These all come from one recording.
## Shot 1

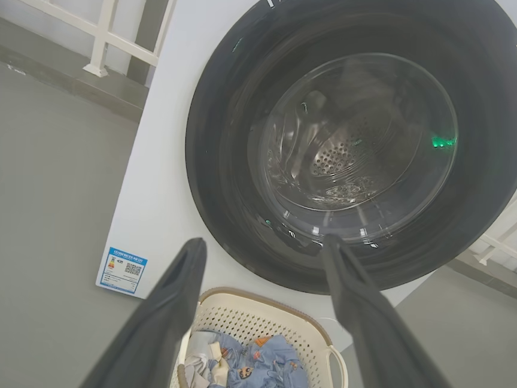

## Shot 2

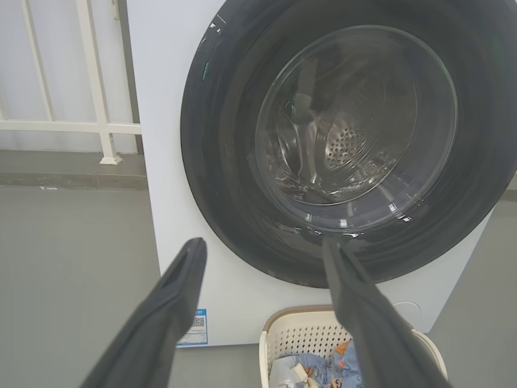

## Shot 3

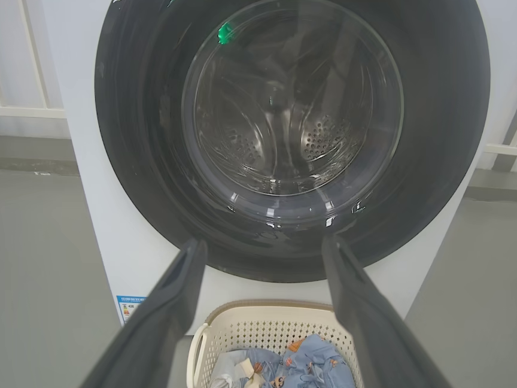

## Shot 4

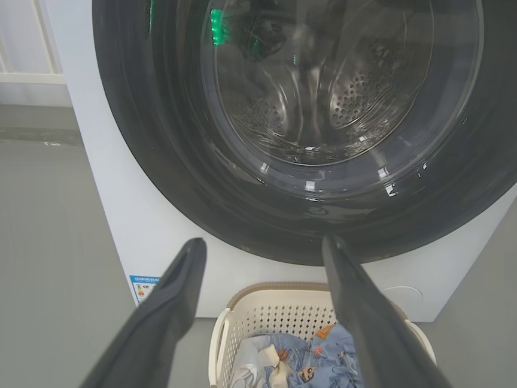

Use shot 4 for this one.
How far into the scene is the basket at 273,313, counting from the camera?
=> 51.1 centimeters
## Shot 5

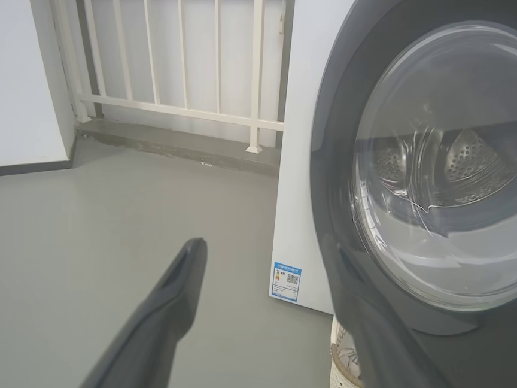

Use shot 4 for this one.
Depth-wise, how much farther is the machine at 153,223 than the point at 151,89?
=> 12.4 centimeters
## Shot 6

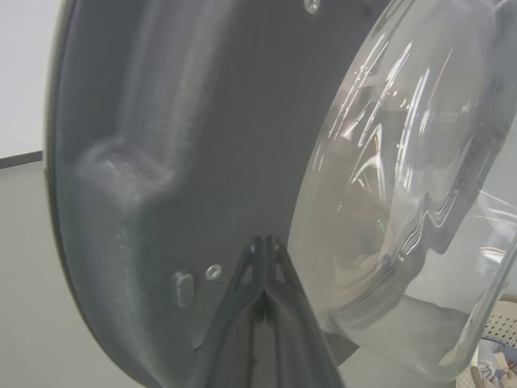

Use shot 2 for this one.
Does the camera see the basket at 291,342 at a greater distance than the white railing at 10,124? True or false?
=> false
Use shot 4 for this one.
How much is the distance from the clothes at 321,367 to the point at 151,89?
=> 44.1 centimeters
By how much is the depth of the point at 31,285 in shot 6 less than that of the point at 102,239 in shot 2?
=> 17.0 centimeters
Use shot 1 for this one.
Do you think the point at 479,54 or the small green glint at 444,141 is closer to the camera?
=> the point at 479,54
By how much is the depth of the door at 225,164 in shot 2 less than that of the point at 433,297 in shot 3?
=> 35.2 centimeters
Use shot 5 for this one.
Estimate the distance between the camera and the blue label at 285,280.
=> 68.7 centimeters
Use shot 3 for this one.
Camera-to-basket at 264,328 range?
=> 56.3 centimeters
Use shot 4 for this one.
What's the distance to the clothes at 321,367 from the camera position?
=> 44.0 centimeters
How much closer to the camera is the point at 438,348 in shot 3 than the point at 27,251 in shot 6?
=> 24.2 centimeters
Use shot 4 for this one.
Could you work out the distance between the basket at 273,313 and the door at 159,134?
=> 35.3 centimeters
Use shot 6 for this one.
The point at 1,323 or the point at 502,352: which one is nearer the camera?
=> the point at 502,352
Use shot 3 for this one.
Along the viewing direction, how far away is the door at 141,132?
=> 37.7 centimeters
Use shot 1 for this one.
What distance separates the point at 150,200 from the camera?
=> 46.5 centimeters
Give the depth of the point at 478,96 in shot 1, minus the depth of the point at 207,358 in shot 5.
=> -25.0 centimeters
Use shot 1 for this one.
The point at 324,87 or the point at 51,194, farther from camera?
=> the point at 51,194
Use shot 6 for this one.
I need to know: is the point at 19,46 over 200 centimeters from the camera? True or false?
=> false
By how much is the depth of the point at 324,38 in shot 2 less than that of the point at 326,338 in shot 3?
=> 20.6 centimeters
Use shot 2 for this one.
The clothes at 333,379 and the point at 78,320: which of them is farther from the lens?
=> the point at 78,320
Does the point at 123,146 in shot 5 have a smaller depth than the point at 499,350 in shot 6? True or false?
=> false
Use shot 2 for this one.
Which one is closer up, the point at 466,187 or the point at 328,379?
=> the point at 466,187
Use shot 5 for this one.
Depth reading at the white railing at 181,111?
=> 145.6 centimeters
